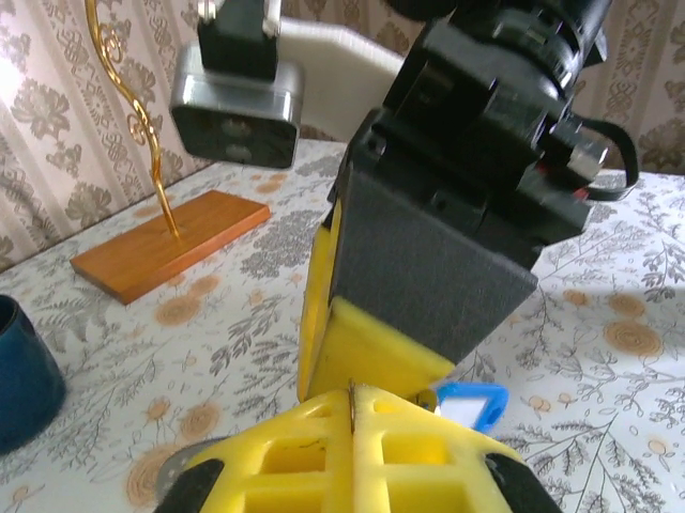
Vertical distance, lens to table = 254 millimeters
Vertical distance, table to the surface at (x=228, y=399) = 0 millimeters
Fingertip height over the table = 174 millimeters
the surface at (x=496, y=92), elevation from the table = 228 millimeters
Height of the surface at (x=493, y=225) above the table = 192 millimeters
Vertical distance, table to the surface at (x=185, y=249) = 17 millimeters
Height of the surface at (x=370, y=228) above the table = 201 millimeters
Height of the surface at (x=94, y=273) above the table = 17 millimeters
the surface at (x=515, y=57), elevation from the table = 228 millimeters
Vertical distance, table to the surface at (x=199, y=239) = 16 millimeters
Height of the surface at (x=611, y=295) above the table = 0 millimeters
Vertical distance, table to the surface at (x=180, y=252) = 17 millimeters
